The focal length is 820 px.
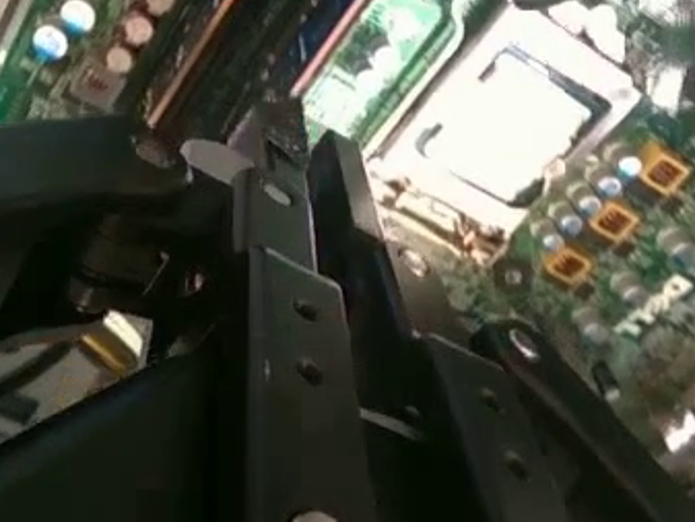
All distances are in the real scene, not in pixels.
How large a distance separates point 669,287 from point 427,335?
179 millimetres

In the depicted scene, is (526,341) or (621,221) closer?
(526,341)

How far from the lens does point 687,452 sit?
0.286 metres

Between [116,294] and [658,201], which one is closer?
[116,294]

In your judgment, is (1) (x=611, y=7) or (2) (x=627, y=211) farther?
(2) (x=627, y=211)

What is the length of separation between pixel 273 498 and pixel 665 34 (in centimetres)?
18.1

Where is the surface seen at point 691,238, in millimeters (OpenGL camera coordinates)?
(100, 7, -249)

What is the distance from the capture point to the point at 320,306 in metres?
0.095

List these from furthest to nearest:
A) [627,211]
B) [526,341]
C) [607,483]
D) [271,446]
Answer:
[627,211]
[526,341]
[607,483]
[271,446]

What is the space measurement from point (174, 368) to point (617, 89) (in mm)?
162

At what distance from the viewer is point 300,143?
0.140 m

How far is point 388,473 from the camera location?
0.281ft

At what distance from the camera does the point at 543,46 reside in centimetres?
20.1

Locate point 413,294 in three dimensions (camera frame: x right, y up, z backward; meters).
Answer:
(0.009, -0.004, -0.118)

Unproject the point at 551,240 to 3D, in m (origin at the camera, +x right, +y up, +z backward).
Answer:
(0.058, 0.006, -0.239)

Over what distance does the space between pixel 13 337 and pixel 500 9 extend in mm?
143

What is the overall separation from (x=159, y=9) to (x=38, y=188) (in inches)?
3.97

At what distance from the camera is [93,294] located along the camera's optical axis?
0.342 ft

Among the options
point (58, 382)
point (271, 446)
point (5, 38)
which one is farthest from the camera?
point (58, 382)

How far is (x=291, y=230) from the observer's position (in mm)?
112

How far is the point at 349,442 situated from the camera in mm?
77

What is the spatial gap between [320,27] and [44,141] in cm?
8.6

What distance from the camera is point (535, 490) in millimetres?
84
